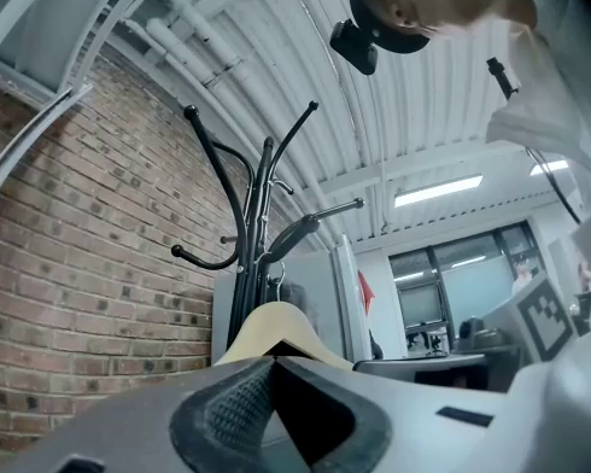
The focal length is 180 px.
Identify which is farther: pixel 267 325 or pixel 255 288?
pixel 255 288

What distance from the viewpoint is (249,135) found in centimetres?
121.8

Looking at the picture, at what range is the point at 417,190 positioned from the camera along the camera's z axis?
1968 mm

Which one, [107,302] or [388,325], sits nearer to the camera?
[107,302]

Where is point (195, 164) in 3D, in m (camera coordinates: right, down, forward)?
(-0.548, -0.425, 0.924)

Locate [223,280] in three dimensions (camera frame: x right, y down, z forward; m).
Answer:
(-0.307, 0.186, 0.723)

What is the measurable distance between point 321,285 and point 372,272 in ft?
10.560

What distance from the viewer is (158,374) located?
397 mm

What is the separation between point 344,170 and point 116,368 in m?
2.432

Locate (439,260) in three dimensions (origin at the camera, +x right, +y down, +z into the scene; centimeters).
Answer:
(311.6, 40.5, 344.7)

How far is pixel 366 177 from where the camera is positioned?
2.008 meters

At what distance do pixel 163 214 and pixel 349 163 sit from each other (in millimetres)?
1955

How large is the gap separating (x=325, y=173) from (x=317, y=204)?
0.382 metres

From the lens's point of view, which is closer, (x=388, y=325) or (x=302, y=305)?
(x=302, y=305)

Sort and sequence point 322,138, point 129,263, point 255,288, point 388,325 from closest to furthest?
point 255,288 < point 129,263 < point 322,138 < point 388,325

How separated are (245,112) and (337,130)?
953 millimetres

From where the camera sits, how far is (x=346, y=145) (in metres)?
1.831

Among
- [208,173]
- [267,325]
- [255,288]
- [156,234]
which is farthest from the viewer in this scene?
[208,173]

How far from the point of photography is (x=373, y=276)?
3341mm

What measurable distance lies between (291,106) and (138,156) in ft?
4.236

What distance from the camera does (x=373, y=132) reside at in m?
1.695

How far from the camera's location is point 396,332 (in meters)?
2.777

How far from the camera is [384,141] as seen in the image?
1.789 metres
